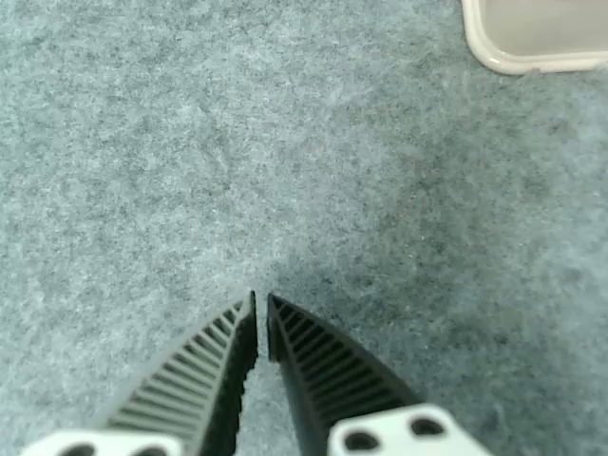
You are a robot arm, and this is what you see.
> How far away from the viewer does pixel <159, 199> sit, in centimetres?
15.5 cm
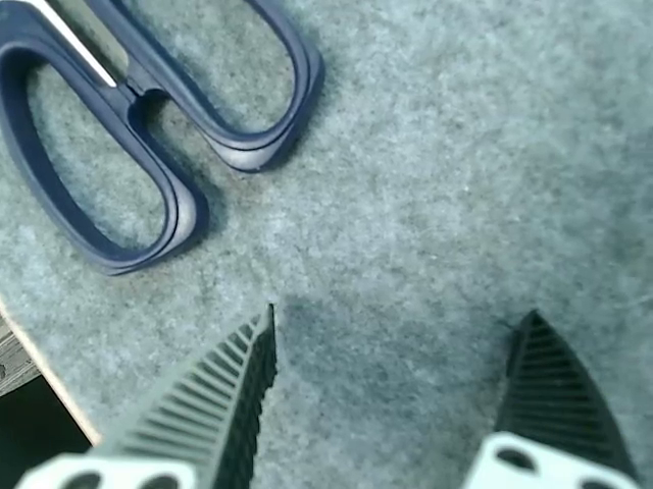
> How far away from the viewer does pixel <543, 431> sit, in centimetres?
7.6 cm
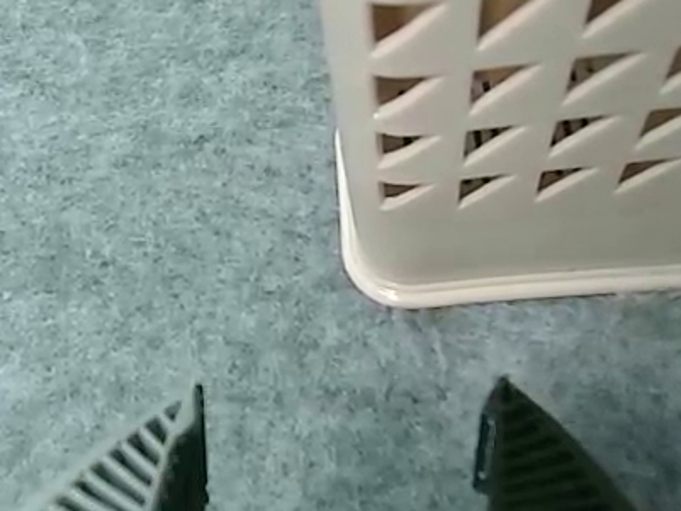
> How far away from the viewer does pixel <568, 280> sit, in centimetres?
18.3 cm
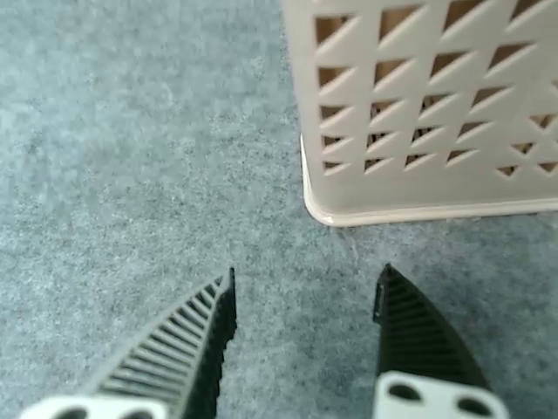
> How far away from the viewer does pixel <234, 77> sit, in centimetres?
24.3 cm
